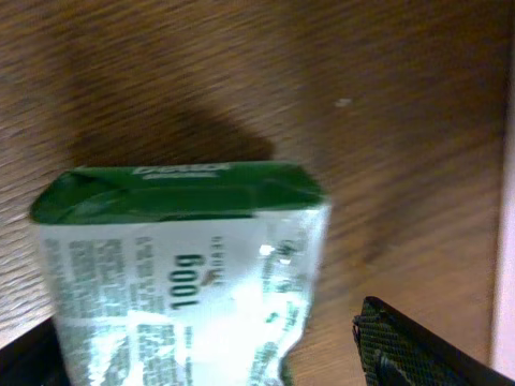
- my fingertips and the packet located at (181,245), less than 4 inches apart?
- Yes.
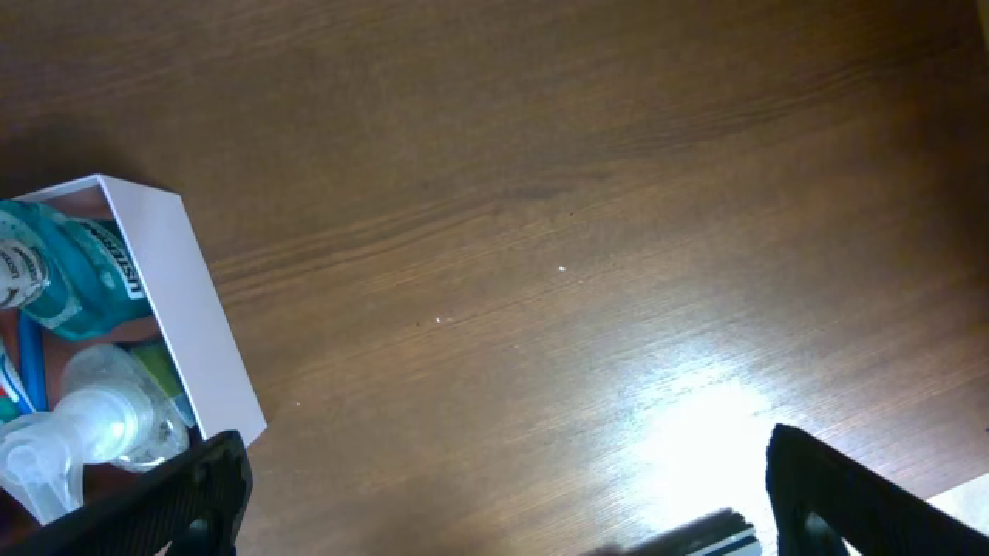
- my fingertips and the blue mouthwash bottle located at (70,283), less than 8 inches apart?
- No.
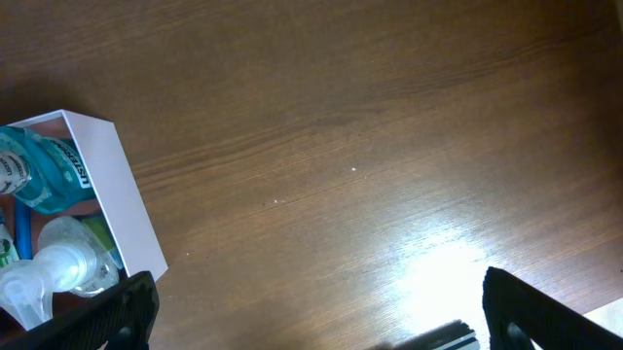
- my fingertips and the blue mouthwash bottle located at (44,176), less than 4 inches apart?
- No.
